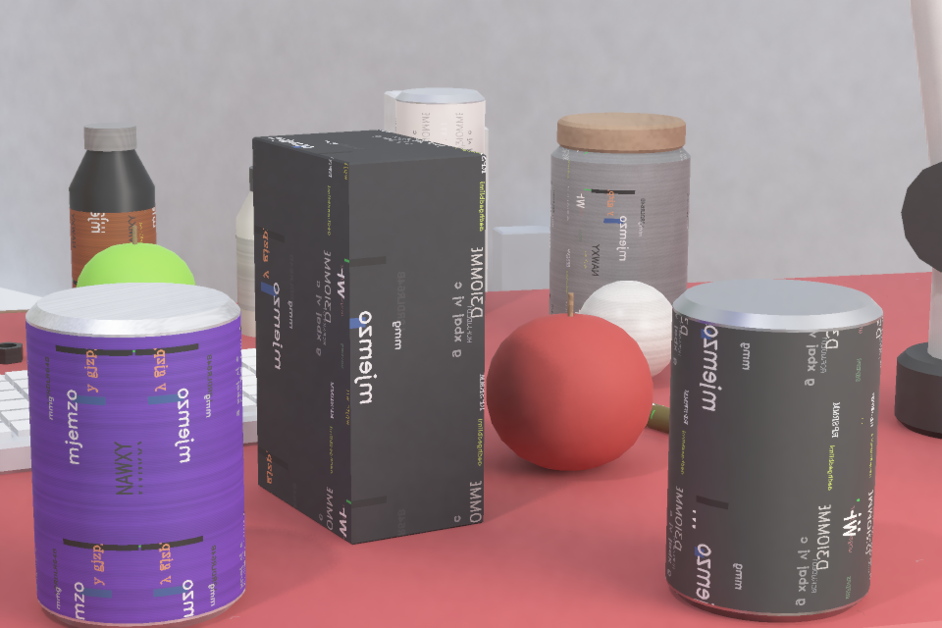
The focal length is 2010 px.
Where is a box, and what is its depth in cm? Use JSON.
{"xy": [370, 330], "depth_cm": 77.1}
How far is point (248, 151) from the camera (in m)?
4.74
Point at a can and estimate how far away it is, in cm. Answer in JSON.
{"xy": [772, 447], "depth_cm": 68.7}
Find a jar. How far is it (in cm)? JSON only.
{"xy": [618, 205], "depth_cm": 108.6}
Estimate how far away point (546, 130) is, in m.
4.09
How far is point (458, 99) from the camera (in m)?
1.17
